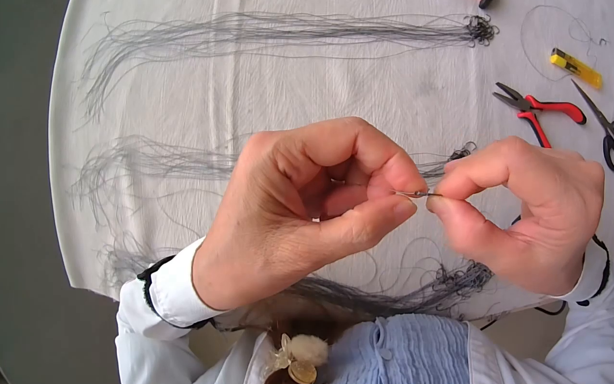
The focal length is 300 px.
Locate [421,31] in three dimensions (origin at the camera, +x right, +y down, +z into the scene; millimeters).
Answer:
(101, -150, 232)

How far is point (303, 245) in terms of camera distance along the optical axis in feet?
0.384

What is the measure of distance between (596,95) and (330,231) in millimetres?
358

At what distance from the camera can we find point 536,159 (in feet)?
0.274

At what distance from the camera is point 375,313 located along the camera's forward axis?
0.279 metres

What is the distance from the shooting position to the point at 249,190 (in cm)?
11.8

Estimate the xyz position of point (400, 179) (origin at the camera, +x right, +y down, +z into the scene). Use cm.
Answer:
(3.9, -0.5, 11.9)

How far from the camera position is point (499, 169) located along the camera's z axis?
0.093 metres

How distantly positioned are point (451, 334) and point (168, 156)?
0.317m

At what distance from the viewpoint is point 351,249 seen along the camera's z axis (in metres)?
0.116

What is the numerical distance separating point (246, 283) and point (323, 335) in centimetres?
14.7

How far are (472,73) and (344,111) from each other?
130 mm

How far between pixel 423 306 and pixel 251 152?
24.5cm

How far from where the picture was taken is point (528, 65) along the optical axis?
0.722ft

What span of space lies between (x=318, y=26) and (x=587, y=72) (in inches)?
12.34

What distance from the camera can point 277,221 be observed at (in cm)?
12.2

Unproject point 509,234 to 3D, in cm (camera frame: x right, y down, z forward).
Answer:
(8.9, 2.1, 10.9)

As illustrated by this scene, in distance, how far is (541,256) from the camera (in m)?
0.102
